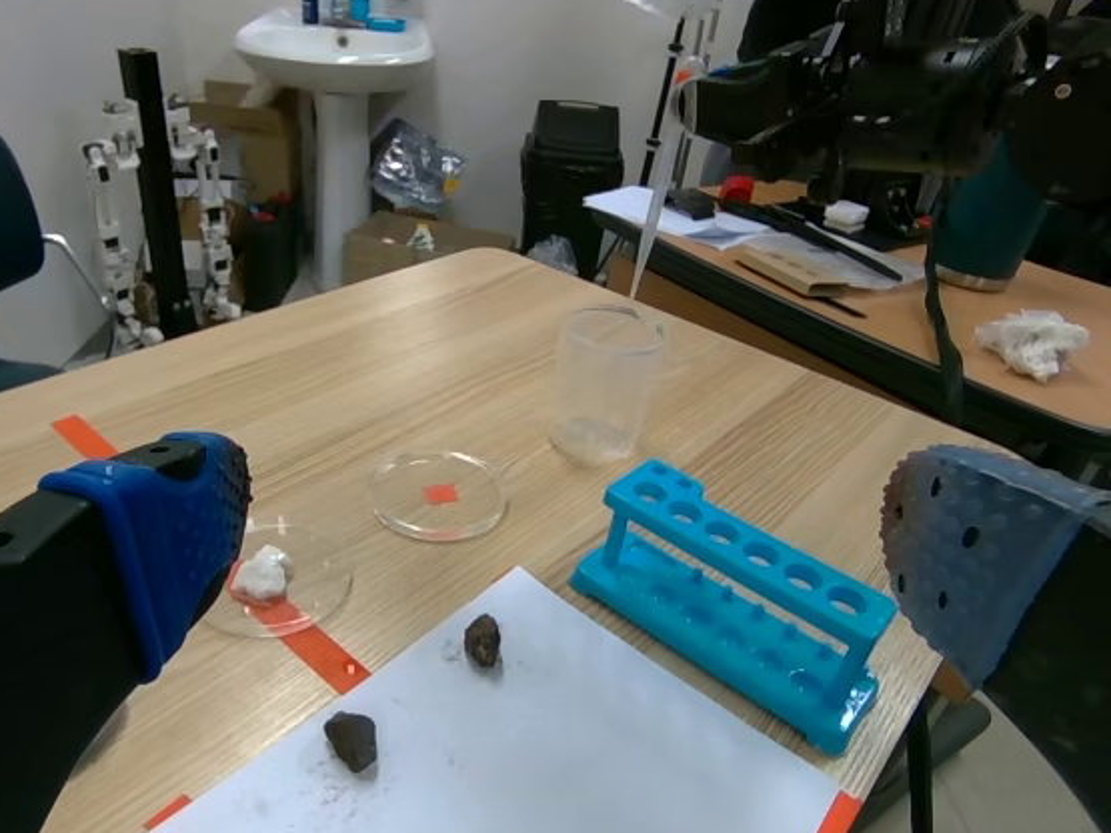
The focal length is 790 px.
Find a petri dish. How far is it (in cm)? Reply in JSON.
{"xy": [437, 497], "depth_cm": 52.6}
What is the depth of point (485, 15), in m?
2.32
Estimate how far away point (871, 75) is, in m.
0.35
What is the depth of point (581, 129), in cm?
235.0
